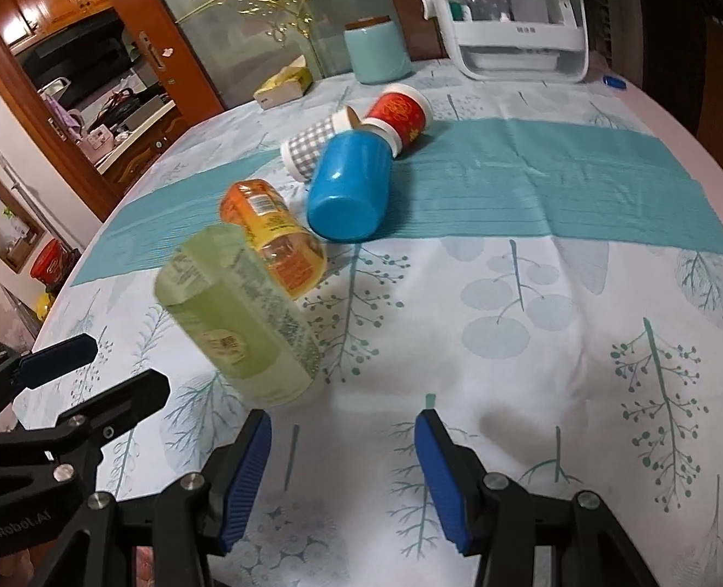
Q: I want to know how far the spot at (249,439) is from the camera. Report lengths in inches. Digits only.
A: 3.7
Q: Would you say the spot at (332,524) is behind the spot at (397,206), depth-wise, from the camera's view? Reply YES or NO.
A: NO
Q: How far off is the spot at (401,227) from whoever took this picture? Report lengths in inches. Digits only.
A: 11.1
